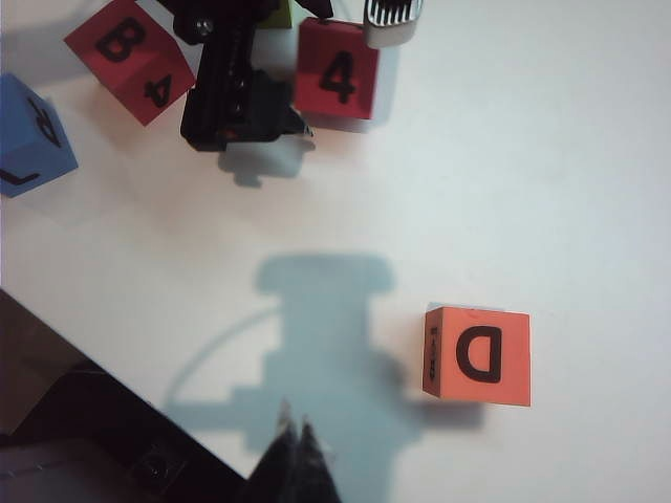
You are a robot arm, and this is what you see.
What is the depth gap between the gripper fingertips and the orange block located at <476, 348>, along the approach direction only? Give it in mm. A rough figure will do. 140
From the wrist cam's point of view, where is the red block located at <133, 57> relative to the gripper's aim, horizontally and vertically? Give it in mm. A rough figure will do. 127 left, then 28 up
How far is it, along the gripper's heading, from the fingertips to the lime-green block located at <280, 18>? Give it in mm. A rough figure will do. 327
Shift the hand to face the lime-green block located at <280, 18>: how much over and up or down? Give it in mm. A rough figure will do. 43 left, then 43 up
